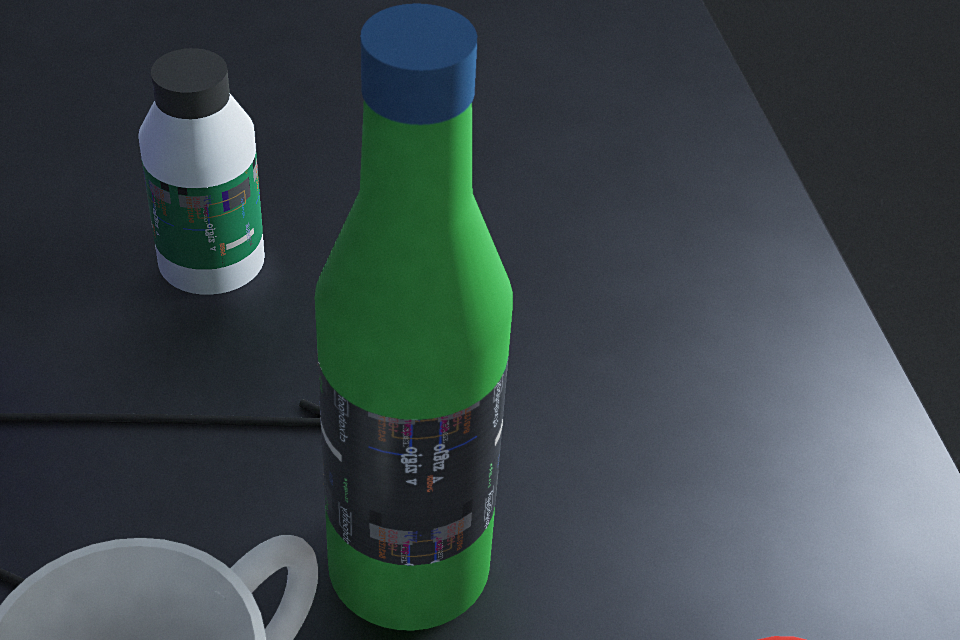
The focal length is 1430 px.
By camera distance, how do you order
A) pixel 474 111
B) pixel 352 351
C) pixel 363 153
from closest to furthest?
1. pixel 363 153
2. pixel 352 351
3. pixel 474 111

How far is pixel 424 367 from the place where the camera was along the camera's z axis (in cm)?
41.3

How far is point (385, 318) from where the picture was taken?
40.7cm

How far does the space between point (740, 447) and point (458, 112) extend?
0.256m

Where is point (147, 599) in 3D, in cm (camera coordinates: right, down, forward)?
(-10.5, 8.8, 45.0)

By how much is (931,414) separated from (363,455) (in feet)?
4.913

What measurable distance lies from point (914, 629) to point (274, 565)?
238mm

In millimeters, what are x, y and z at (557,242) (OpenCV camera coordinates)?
(36, -36, 660)

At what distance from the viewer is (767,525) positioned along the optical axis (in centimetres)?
55.1

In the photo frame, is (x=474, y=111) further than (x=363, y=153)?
Yes

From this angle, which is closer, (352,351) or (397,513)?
(352,351)

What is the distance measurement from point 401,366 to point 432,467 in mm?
48

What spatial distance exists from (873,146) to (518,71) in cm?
156.4

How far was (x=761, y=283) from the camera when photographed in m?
0.647

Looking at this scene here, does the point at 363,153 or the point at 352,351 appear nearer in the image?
the point at 363,153

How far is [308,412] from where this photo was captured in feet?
1.905

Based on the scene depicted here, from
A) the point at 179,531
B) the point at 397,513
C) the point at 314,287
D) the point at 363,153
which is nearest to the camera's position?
the point at 363,153

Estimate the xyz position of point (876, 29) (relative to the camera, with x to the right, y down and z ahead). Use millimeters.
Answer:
(672, -492, 2426)

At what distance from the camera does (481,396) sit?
0.435 metres

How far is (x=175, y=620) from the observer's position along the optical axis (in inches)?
18.03

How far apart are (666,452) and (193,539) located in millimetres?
188

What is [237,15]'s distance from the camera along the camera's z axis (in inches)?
30.61

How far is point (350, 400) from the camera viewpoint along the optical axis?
0.432 metres
